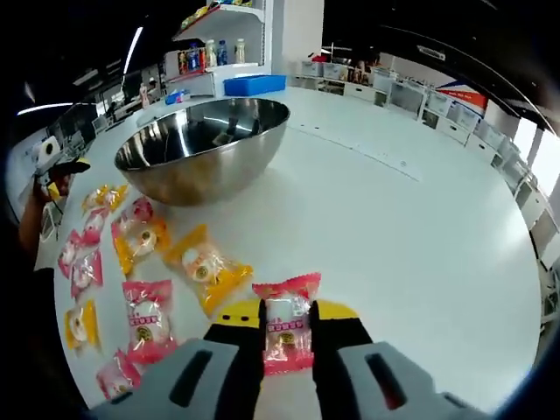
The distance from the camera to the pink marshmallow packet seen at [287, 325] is 91 millimeters.
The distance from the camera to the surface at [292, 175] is 241 millimeters.
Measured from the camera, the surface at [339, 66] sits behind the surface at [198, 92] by 933 millimeters.
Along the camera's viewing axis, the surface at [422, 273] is 137 millimeters out.
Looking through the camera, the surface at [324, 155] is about 285 millimeters away.
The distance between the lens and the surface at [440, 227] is 177 millimeters.
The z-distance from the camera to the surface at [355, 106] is 613 millimeters.
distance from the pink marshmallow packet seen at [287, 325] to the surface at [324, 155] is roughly 255 millimeters
